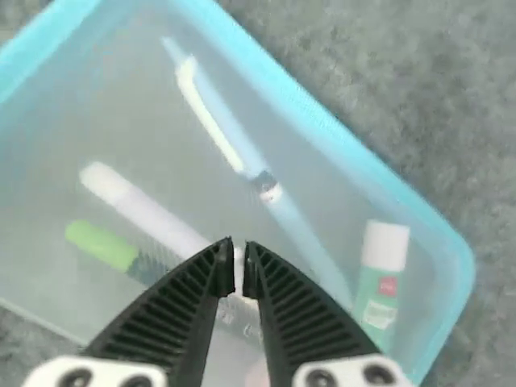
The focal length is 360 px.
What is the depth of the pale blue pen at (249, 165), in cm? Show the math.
Real size ≈ 16.7 cm
Edges: (162, 38), (347, 308)
Size in pixels = √((347 − 162)² + (308 − 38)²) = 327 px
Distance = focal length × real size / size in pixels = 360 × 16.7 / 327 = 18.4 cm
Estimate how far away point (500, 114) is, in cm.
21.3
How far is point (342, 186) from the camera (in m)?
0.194
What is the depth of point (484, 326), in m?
0.209
